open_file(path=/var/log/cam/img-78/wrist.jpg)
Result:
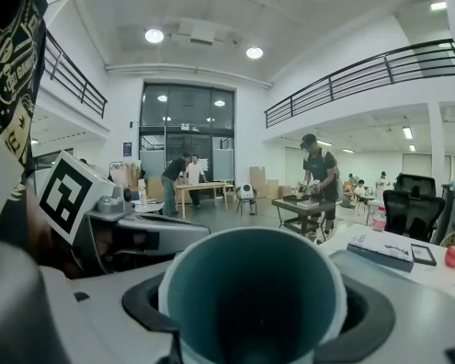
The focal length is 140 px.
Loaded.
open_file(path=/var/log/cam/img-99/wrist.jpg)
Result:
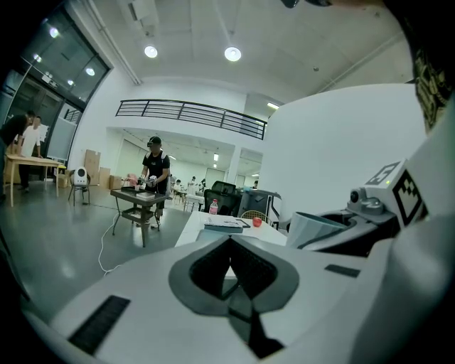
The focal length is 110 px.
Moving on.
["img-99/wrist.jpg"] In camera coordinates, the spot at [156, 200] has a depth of 130 cm.
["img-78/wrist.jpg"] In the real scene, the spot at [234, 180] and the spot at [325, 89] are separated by 425 cm, point to point.
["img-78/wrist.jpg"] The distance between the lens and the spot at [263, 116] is 548 cm.
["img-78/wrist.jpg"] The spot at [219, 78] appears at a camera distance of 484 cm.
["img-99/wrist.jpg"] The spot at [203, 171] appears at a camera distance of 540 cm.
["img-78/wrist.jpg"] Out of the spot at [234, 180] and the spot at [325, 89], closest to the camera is the spot at [325, 89].
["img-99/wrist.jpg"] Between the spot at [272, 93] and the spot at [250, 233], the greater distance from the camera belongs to the spot at [272, 93].
